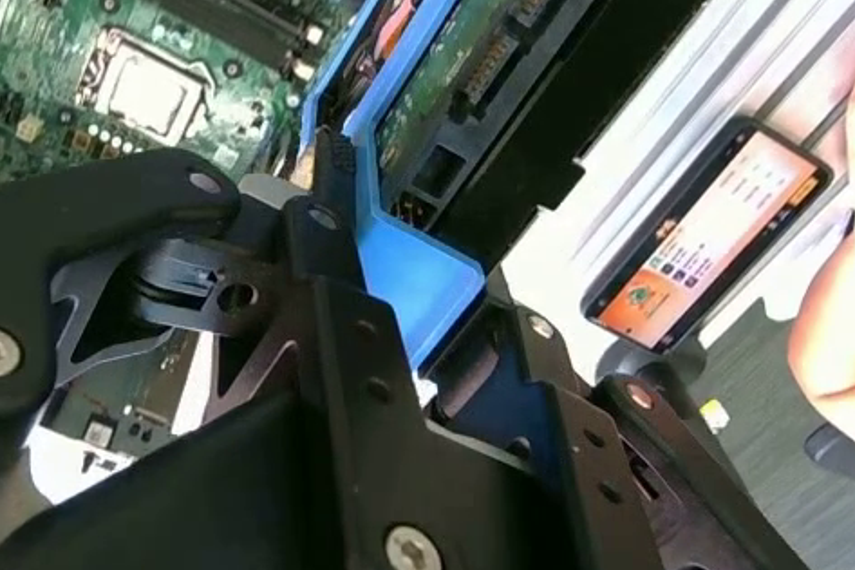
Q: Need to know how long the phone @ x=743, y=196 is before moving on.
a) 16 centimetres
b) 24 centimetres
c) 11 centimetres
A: a
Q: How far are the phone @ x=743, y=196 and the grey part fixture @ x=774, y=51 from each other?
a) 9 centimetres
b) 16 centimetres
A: a
